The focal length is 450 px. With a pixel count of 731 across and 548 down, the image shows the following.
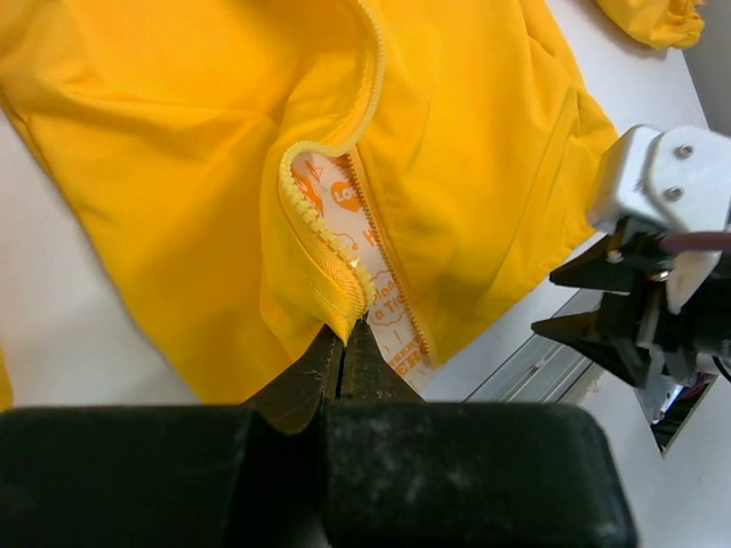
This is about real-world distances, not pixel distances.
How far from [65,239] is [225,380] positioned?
117mm

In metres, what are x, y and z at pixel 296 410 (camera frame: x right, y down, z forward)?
(-0.013, 0.023, 0.077)

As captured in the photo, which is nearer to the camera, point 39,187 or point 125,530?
point 125,530

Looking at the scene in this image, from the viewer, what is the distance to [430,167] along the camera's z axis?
34.1cm

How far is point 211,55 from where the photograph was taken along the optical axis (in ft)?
0.92

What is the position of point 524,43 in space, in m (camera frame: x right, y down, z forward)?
(0.129, -0.191, 0.368)

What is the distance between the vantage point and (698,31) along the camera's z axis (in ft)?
1.58

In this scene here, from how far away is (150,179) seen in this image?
26.0 cm

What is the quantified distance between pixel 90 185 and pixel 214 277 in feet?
0.27

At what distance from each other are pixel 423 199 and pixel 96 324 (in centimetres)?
22.8

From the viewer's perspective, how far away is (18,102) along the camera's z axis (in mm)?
231

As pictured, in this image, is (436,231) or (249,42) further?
(436,231)

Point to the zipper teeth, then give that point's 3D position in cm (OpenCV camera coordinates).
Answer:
[326, 234], at (-1.3, -1.2, 13.3)

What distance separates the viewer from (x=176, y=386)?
10.33 inches

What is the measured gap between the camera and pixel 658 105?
503 millimetres

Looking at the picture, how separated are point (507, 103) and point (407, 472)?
1.277 feet

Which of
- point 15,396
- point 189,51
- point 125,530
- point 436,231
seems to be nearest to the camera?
point 125,530

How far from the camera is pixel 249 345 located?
0.870 feet
